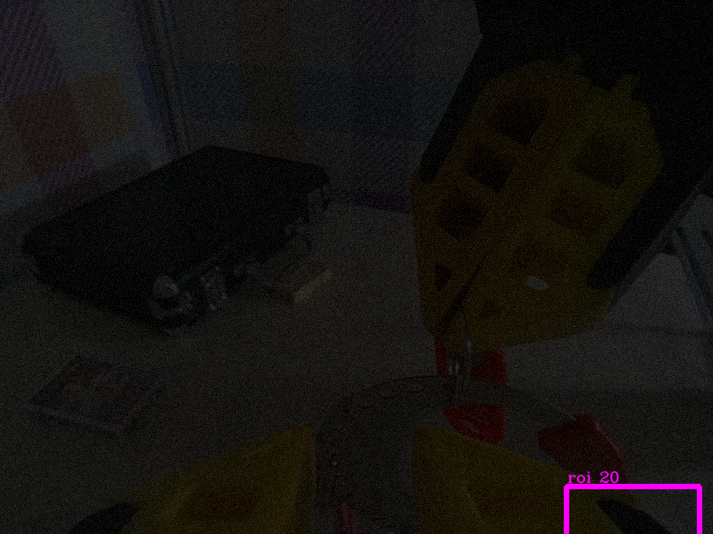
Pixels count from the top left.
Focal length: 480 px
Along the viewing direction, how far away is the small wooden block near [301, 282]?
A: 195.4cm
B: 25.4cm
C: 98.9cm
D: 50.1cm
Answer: D: 50.1cm
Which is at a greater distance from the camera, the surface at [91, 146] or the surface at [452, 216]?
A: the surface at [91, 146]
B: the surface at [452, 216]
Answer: A: the surface at [91, 146]
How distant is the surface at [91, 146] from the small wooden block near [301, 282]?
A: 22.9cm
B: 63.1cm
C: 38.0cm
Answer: C: 38.0cm
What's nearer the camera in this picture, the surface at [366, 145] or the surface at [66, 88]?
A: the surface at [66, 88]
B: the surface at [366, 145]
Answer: A: the surface at [66, 88]
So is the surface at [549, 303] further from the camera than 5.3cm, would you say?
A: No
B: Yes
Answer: B: Yes
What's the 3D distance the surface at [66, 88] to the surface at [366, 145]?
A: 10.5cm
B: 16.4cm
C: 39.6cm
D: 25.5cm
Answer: C: 39.6cm
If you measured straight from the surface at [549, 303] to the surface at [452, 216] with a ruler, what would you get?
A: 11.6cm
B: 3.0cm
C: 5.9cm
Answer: B: 3.0cm
